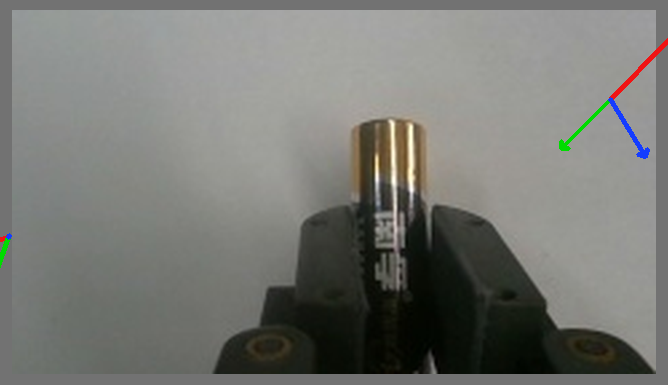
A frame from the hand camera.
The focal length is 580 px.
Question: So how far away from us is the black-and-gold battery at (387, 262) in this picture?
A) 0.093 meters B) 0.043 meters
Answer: A) 0.093 meters

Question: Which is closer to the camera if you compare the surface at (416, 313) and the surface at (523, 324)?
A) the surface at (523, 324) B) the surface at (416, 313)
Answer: A) the surface at (523, 324)

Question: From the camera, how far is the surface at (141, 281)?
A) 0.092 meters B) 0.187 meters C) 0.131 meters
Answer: C) 0.131 meters

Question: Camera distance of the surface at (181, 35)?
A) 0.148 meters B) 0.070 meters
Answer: A) 0.148 meters

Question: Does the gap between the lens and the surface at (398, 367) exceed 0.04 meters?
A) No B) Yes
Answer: B) Yes

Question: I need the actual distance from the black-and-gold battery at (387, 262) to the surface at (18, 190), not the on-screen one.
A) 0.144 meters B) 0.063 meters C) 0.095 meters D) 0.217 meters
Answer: C) 0.095 meters

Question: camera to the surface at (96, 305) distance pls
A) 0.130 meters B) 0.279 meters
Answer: A) 0.130 meters

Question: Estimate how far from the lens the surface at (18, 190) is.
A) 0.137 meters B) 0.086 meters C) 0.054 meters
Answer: A) 0.137 meters

